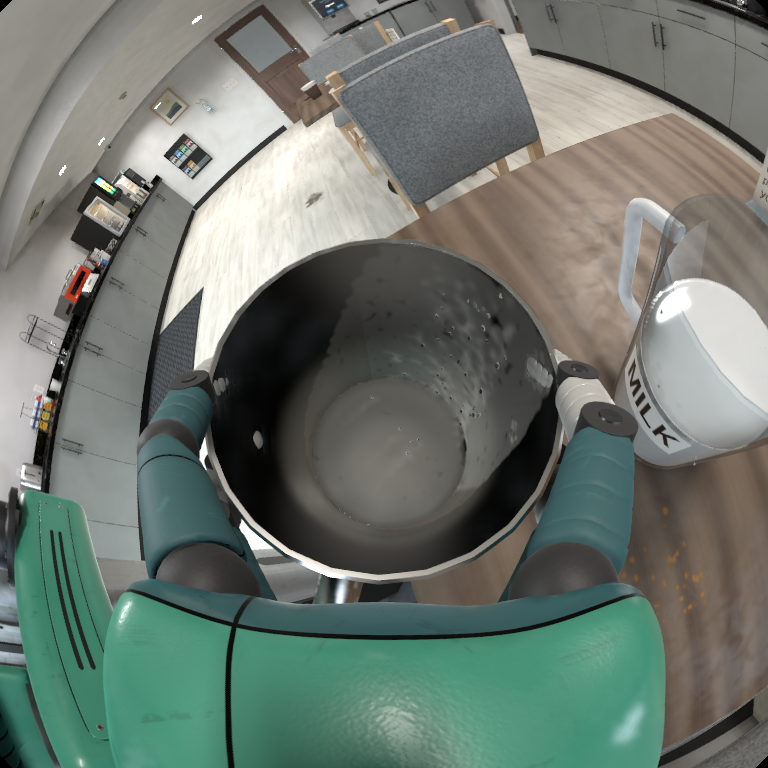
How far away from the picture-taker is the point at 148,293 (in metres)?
2.818

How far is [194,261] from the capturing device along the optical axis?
3.105 metres

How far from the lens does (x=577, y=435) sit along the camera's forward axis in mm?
70

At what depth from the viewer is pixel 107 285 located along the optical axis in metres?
2.304

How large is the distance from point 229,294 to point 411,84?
7.170 feet

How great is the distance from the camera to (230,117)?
3180 millimetres

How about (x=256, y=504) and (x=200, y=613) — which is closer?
(x=200, y=613)

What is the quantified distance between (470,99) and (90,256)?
13.838 ft

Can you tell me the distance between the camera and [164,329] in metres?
2.839

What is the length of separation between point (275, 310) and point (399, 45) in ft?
3.282

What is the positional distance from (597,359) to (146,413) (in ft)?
10.562

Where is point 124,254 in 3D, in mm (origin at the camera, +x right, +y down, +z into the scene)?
(-2938, -1466, 2606)

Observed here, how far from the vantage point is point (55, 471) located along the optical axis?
4.407ft

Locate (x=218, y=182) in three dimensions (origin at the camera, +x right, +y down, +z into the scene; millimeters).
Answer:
(-2674, -3256, 4017)

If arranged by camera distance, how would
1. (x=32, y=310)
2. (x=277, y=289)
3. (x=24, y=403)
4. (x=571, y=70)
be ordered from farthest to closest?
(x=32, y=310) → (x=24, y=403) → (x=571, y=70) → (x=277, y=289)

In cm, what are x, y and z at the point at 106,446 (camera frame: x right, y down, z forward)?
(-217.7, 49.0, 183.4)

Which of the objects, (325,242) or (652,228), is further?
(325,242)

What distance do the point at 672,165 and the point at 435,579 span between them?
0.634m

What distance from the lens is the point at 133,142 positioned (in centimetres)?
279.3

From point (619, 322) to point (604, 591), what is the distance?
324mm

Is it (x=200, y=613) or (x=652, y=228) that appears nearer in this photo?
(x=200, y=613)

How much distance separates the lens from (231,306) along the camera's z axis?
2157mm

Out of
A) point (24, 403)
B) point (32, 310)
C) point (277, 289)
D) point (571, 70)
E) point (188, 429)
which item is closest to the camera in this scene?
point (188, 429)
